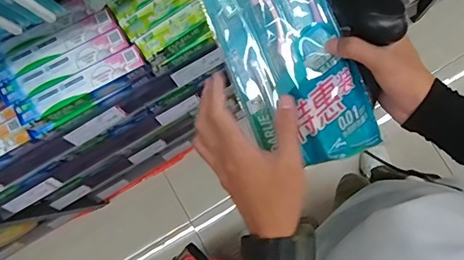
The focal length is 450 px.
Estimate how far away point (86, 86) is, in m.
0.628
